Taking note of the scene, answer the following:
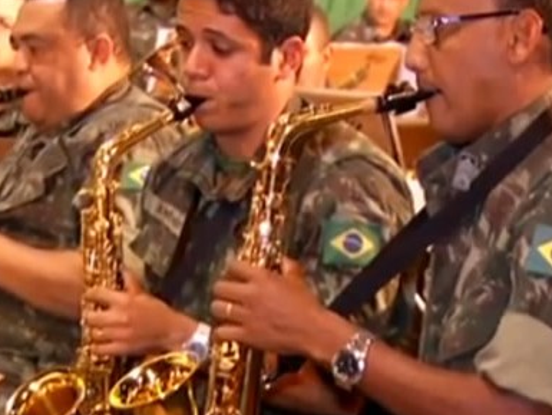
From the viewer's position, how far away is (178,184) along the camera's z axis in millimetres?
2676

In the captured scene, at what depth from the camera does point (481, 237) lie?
80.3 inches

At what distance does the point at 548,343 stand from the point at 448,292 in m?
0.24

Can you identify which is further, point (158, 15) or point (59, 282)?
point (158, 15)

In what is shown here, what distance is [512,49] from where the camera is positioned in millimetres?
2067

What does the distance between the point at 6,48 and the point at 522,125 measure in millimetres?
2848

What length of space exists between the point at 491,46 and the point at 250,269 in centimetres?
42

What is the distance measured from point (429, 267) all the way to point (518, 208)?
0.21 m

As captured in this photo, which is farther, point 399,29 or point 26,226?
point 399,29

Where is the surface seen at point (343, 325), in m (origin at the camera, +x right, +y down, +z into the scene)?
(0.08, 0.15, 1.98)

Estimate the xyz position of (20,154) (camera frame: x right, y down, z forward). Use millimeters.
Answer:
(-503, -105, 3186)

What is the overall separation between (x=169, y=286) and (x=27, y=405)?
30 centimetres

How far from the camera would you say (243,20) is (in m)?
2.62

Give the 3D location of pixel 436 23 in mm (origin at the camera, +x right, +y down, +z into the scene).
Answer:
(209, -239, 2090)

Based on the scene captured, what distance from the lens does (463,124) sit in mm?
2094

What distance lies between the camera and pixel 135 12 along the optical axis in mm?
7736

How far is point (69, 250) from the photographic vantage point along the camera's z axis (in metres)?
2.96

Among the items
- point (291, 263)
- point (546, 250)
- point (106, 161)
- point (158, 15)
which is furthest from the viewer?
point (158, 15)

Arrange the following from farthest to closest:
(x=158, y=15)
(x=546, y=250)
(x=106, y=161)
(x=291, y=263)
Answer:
1. (x=158, y=15)
2. (x=106, y=161)
3. (x=291, y=263)
4. (x=546, y=250)

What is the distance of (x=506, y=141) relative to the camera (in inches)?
81.1

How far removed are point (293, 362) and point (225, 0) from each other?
0.61m

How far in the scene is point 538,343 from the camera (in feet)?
6.07

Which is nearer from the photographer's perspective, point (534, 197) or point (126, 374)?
point (534, 197)
